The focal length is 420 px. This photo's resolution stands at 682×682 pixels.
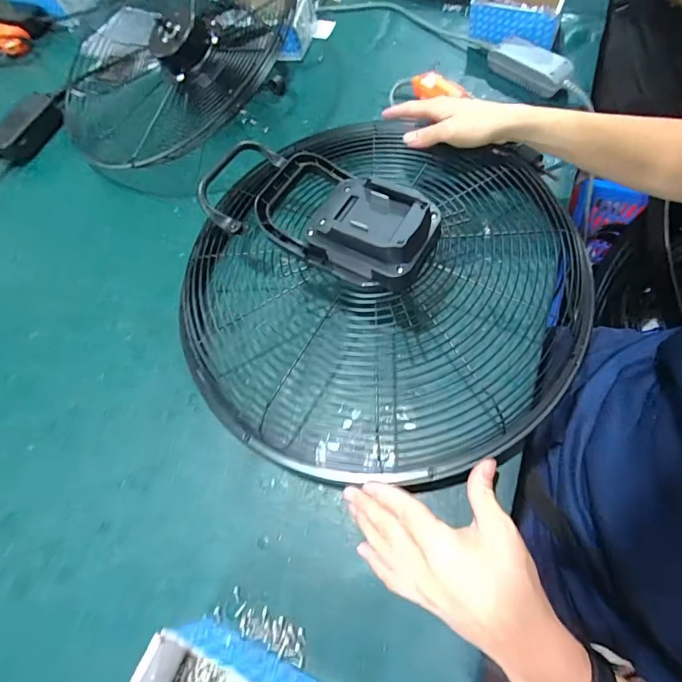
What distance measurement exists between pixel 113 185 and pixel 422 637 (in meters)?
0.655

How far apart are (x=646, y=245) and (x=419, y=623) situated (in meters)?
0.932

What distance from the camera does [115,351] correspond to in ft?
1.647

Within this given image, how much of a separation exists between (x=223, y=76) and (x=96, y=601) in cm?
67.9

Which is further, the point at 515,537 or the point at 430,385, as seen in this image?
the point at 430,385

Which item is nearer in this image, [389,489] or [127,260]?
[389,489]

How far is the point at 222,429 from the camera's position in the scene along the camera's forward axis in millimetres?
448

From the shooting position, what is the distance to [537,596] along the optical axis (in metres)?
0.295

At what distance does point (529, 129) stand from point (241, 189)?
0.330m

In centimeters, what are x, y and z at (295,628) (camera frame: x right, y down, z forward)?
(-3.1, 22.5, 37.5)

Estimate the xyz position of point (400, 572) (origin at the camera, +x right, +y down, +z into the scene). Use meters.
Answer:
(0.049, 0.173, 0.344)

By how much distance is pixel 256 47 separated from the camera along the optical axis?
59.1 cm

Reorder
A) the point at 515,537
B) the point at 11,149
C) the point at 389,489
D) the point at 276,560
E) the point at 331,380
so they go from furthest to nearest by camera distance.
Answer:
the point at 11,149 → the point at 331,380 → the point at 276,560 → the point at 389,489 → the point at 515,537

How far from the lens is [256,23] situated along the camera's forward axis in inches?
22.74

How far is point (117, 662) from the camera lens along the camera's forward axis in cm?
39.5

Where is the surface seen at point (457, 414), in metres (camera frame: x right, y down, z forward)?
(0.117, 0.069, 0.410)

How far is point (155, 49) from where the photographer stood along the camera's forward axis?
1.979 ft

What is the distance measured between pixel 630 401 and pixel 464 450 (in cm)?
18.5

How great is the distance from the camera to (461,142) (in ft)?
1.424

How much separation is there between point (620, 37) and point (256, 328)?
863 millimetres

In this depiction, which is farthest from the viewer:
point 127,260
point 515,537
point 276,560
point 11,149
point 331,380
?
point 11,149

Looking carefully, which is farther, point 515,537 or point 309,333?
point 309,333

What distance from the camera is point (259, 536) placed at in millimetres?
403
